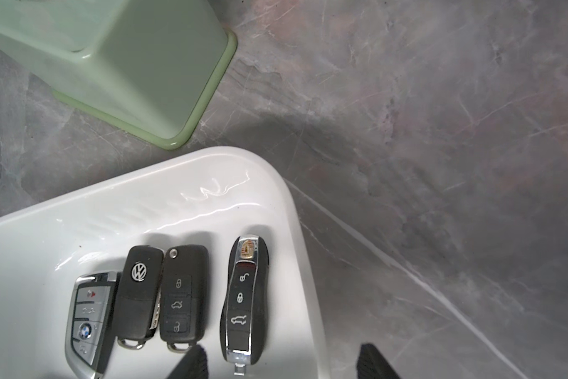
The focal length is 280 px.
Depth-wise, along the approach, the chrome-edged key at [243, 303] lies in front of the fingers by 75 mm.
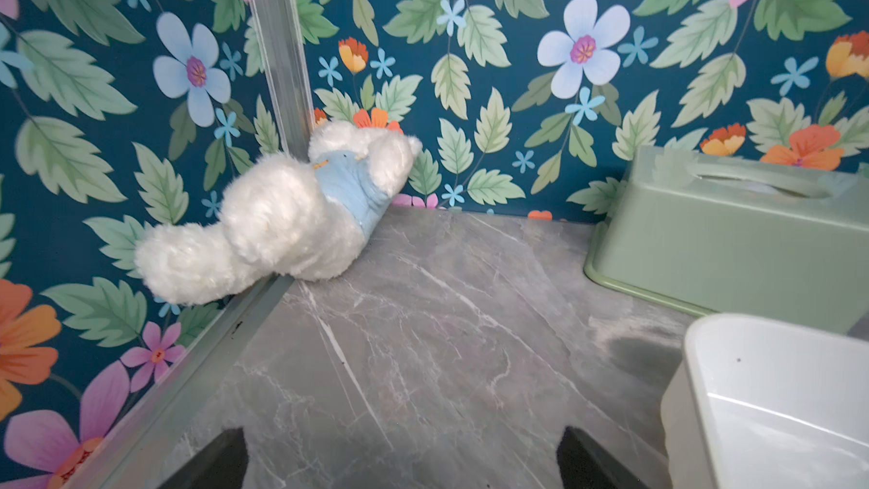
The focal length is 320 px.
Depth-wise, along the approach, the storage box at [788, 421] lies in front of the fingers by 87 mm.
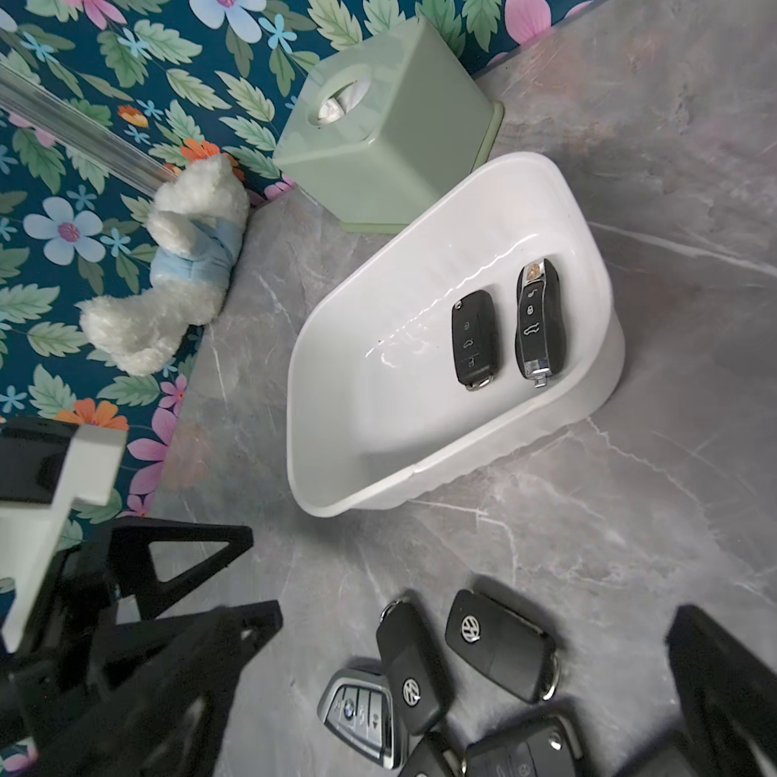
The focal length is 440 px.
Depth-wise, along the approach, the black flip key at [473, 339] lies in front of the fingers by 220 mm.
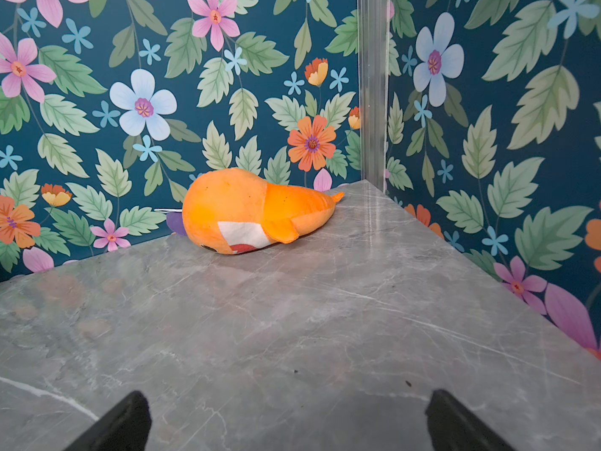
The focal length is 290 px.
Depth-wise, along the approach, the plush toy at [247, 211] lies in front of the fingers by 243 mm.
